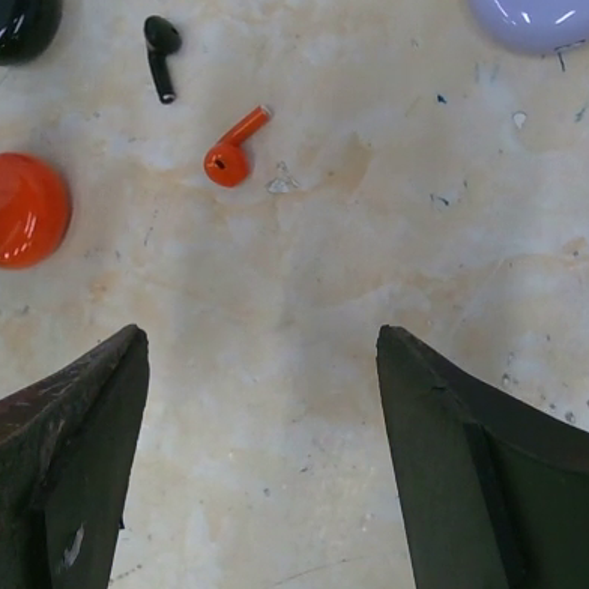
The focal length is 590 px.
- aim check on the orange earbud at [226, 161], tolerance 3 centimetres
(Y/N)
- Y
- What distance along the pointing axis separates the jaws from the black earbud at [163, 36]? Round it. Spell it out.
- thirteen centimetres
- Lateral offset, tool tip to the black earbud at [163, 36]? Round it. Spell it out.
- left: four centimetres
- Along the gripper's pointing direction, how far is the fingertip plane from the orange earbud at [226, 161]? Round it. Spell it out.
- eight centimetres
